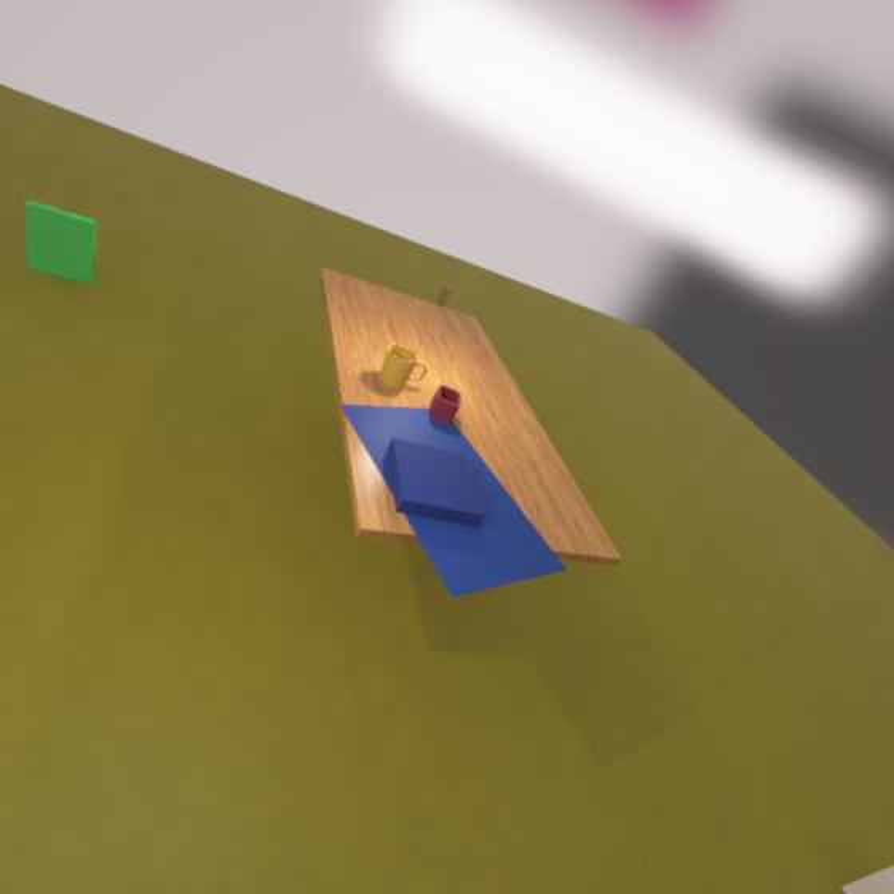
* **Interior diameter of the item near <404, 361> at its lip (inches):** 3
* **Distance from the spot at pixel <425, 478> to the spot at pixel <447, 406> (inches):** 13
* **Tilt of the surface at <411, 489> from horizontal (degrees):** 0
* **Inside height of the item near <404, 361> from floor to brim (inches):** 3
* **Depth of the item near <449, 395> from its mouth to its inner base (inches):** 2
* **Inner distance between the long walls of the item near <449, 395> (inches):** 2
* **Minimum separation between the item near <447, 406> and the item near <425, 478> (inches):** 7
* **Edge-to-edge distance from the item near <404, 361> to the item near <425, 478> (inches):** 12
